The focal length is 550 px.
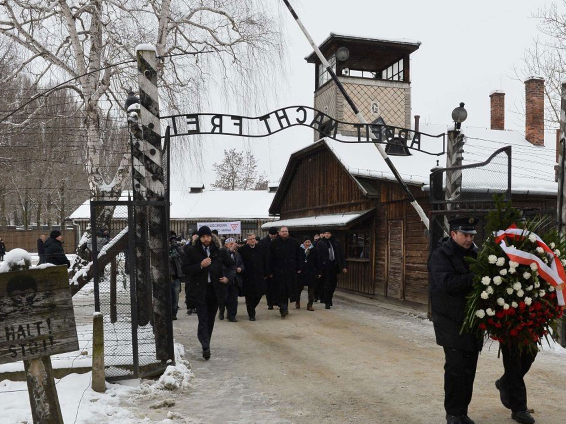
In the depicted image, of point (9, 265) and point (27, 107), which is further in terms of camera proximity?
point (27, 107)

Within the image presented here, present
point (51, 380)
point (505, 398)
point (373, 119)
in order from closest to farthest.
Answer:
point (51, 380), point (505, 398), point (373, 119)

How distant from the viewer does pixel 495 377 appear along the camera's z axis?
696 cm

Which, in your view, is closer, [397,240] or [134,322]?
[134,322]

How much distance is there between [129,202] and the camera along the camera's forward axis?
21.4 ft

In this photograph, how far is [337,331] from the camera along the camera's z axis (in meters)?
10.6

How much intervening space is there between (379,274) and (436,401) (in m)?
10.1

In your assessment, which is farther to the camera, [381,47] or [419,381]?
[381,47]

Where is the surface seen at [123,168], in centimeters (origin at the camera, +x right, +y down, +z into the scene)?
(-380, -104, 1312)

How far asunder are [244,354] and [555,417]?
4.56 metres

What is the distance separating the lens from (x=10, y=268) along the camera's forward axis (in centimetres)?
370

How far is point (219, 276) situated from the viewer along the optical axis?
8468 mm

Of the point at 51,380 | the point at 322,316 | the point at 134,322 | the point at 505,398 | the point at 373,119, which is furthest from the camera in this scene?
the point at 373,119

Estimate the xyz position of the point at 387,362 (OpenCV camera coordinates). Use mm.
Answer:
(1513, 2191, 7950)

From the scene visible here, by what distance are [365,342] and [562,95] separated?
208 inches

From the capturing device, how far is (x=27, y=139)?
18.4 metres

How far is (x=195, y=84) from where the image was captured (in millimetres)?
13849

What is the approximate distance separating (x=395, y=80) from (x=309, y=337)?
14.9 metres

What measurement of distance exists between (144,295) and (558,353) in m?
6.38

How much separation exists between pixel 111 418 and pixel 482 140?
18.5 m

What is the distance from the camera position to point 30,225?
58.7 m

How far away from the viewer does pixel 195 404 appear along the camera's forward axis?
19.9ft

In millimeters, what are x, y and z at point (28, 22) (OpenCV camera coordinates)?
(-5966, -4457, 12982)
